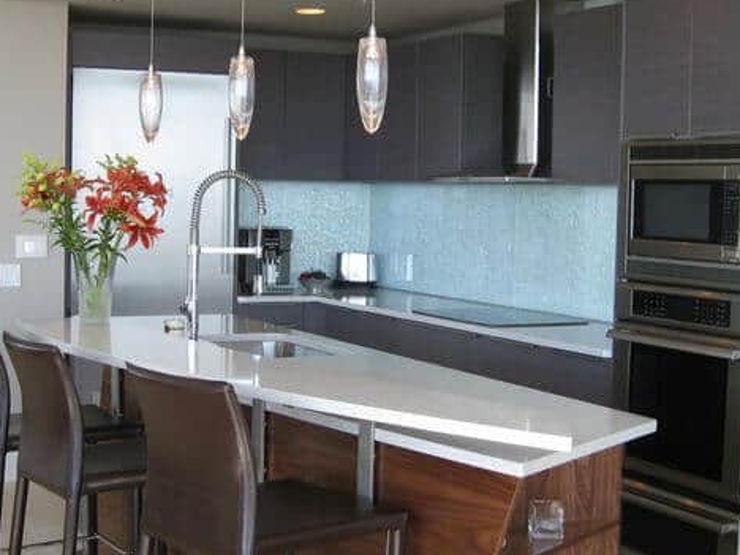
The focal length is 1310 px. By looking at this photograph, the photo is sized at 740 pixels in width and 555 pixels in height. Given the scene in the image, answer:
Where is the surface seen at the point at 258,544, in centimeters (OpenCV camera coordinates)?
(-26, 62, 303)

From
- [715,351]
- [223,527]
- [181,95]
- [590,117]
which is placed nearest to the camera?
[223,527]

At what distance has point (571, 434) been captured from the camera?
3.00m

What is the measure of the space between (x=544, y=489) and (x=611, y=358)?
202 cm

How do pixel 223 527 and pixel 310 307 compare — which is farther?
pixel 310 307

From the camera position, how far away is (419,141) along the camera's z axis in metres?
7.31

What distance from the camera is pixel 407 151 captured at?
7.43 meters

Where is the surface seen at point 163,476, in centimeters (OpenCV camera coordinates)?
(-52, 51, 331)

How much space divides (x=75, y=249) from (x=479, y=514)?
258 centimetres

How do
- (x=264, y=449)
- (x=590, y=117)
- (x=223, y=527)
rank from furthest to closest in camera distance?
1. (x=590, y=117)
2. (x=264, y=449)
3. (x=223, y=527)

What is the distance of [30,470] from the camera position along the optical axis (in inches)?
156

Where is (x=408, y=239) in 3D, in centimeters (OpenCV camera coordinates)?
(24, -23, 815)

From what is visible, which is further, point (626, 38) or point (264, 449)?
point (626, 38)

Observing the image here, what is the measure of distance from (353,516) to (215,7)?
14.4 feet

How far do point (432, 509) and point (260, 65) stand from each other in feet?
15.5

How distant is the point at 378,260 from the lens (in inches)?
331

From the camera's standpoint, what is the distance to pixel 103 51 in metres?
7.05

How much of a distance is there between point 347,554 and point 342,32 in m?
5.07

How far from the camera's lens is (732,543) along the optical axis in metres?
4.71

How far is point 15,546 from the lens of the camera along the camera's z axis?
13.2 ft

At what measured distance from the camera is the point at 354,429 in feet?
11.5

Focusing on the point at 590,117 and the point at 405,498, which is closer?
the point at 405,498

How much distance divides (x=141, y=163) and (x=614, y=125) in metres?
2.66
